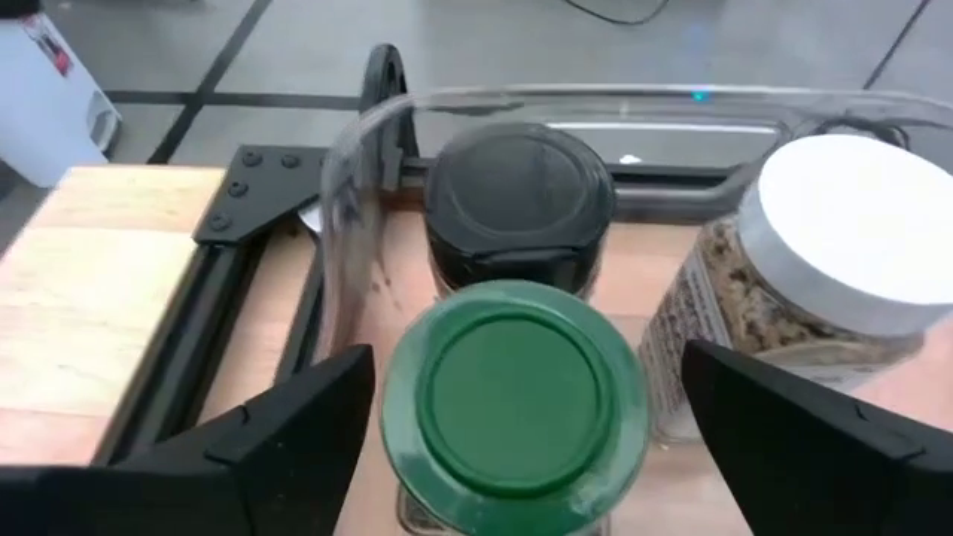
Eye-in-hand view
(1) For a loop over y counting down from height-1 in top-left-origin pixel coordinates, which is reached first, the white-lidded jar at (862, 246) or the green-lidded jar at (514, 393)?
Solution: The green-lidded jar
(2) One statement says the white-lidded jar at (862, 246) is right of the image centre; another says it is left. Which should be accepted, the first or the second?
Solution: The first
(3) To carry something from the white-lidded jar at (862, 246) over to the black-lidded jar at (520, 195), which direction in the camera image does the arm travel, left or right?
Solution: Left
